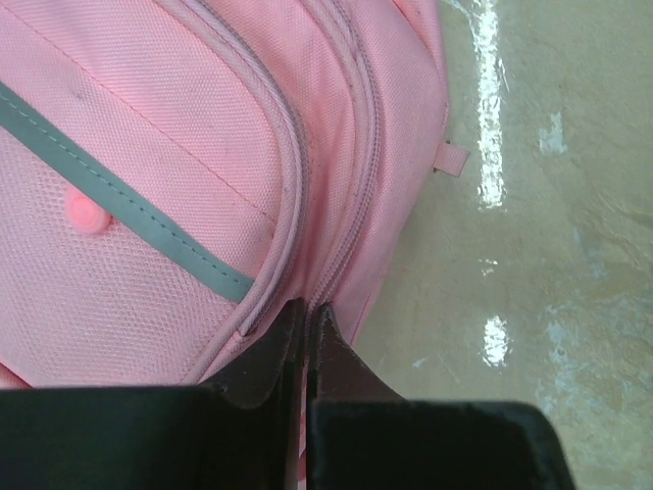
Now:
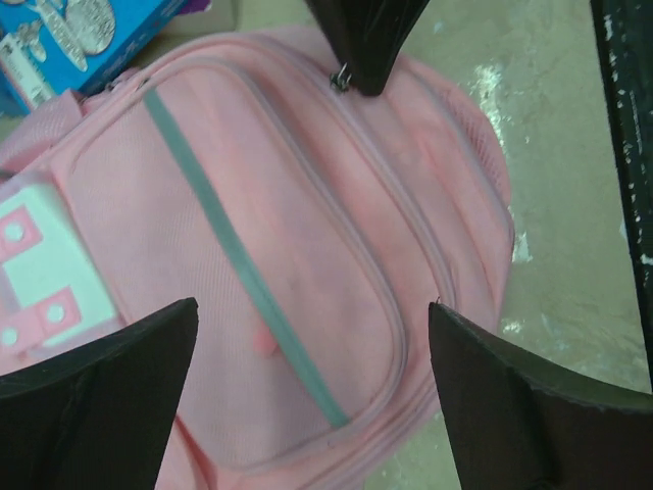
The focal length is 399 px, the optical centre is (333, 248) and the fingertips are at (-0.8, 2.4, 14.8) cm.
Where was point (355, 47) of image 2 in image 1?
out of view
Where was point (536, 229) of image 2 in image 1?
[576, 105]
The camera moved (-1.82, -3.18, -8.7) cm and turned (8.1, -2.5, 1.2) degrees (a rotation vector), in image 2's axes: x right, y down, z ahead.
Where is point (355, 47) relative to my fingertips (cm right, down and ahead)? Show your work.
Same point in image 1: out of view, so can't triangulate
Estimated depth: about 18.7 cm
Right of the camera = (x - centre x) * depth / focal length = (355 - 333) * 18.7 / 399 = 1.0 cm
Down from the camera = (y - centre y) * depth / focal length = (47 - 248) * 18.7 / 399 = -9.4 cm
Offset = (right, down, depth) - fingertips = (1.0, -9.4, 18.7) - (-0.8, 2.4, 14.8) = (1.8, -11.8, 3.9) cm
Between the fingers? no
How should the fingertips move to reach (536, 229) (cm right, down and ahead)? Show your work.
Same point in image 1: (576, 105)
Lens distortion: small
Corrected for the turn = (576, 105) rotated by (-8.1, 2.5, -1.2) degrees = (588, 158)
Parallax in y = 158 - 229 = -71 px
Pixels from centre = 158 - 248 = -90 px
Depth = (focal length * move down - pixels from centre * move ahead) / parallax = (399 * (-3.18) - (-90) * (-8.7)) / (-71) = (-1268.82 - 783) / (-71) = -2051.82 / (-71) = 28.9 cm
Right of the camera = (x - centre x) * depth / focal length = (536 - 333) * 28.9 / 399 = 14.7 cm
Down from the camera = (y - centre y) * depth / focal length = (229 - 248) * 28.9 / 399 = -1.4 cm
Offset = (right, down, depth) - fingertips = (14.7, -1.4, 28.9) - (-0.8, 2.4, 14.8) = (15.5, -3.8, 14.1) cm
Between the fingers? no
